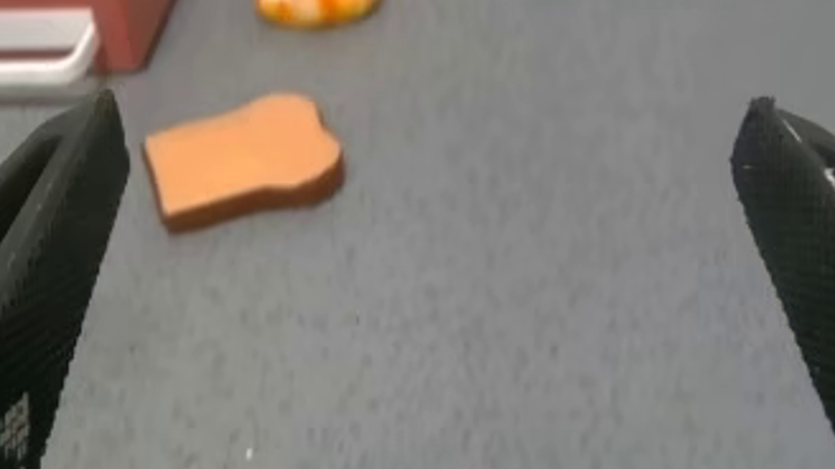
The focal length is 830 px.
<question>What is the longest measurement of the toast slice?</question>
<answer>about 11.6 centimetres</answer>
